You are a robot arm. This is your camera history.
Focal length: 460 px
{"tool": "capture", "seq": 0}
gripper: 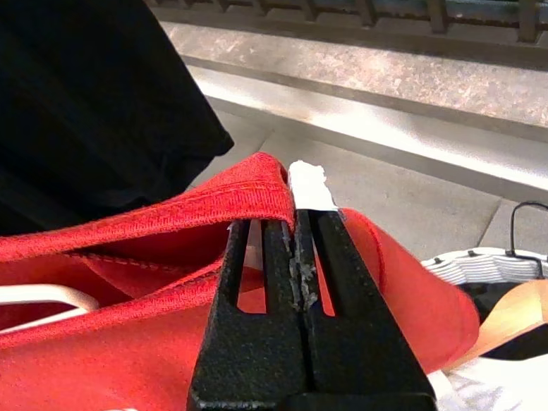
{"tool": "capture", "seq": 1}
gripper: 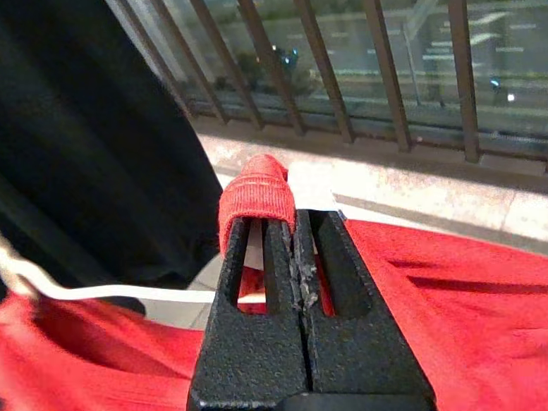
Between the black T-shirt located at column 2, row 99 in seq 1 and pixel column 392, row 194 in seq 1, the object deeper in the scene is pixel column 392, row 194 in seq 1.
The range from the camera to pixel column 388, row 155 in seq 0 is 1.016 m.
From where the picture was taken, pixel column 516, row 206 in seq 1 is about 0.825 m away.
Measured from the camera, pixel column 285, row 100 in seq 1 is 1.063 m away.
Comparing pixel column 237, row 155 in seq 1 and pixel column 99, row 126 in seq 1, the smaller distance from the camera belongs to pixel column 99, row 126 in seq 1.
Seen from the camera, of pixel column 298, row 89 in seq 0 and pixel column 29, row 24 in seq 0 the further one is pixel column 298, row 89 in seq 0.
